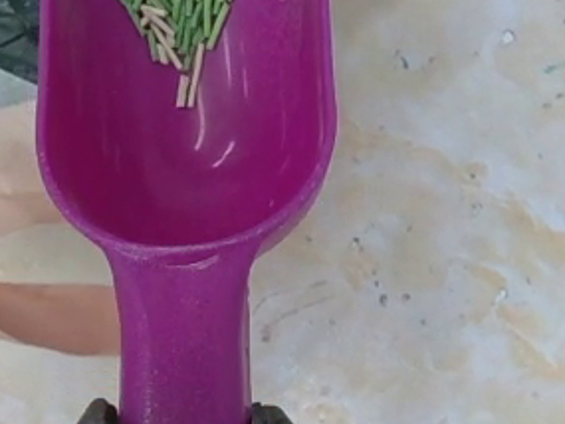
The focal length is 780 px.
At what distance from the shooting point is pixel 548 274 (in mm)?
265

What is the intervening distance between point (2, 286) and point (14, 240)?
0.106 m

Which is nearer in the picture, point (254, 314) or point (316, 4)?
point (316, 4)

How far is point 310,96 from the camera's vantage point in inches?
6.14

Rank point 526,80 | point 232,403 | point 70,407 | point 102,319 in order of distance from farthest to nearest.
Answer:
point 526,80, point 70,407, point 102,319, point 232,403

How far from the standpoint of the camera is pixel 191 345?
127mm

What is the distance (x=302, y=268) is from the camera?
0.257m

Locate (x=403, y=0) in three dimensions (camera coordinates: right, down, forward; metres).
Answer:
(0.038, -0.067, 0.265)

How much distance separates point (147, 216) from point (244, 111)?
0.034m

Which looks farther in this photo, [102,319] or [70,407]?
[70,407]

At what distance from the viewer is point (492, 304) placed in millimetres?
263

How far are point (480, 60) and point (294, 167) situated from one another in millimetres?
137

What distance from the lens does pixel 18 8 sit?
0.191 m

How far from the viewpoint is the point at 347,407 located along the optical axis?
25.6 cm

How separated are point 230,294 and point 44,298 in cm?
4.2

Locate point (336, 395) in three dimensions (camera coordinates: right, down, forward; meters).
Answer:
(0.018, 0.061, 0.256)

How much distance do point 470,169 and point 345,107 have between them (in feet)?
0.150

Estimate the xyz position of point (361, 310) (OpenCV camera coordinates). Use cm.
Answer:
(2.6, 3.3, 25.8)

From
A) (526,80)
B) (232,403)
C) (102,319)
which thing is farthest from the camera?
(526,80)

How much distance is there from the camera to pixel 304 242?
258 millimetres

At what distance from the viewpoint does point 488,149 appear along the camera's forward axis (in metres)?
0.265

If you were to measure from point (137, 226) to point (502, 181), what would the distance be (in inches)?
6.08

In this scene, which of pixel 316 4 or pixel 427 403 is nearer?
pixel 316 4
